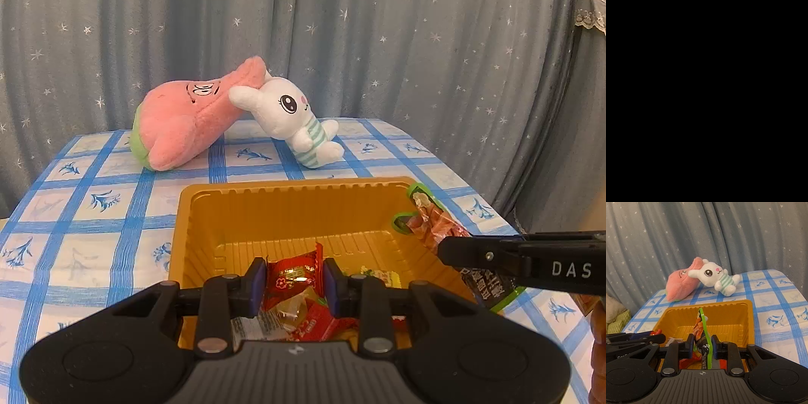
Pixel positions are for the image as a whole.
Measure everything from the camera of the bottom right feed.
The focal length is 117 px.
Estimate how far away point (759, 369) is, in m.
0.054
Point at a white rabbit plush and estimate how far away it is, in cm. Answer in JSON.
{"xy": [718, 278], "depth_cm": 41.4}
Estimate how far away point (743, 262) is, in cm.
57.3
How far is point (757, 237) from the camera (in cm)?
50.1
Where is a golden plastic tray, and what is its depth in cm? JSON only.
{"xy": [749, 319], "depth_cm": 23.1}
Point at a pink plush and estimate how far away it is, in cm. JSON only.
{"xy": [679, 284], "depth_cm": 47.5}
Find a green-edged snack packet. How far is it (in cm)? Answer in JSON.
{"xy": [701, 326], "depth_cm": 14.6}
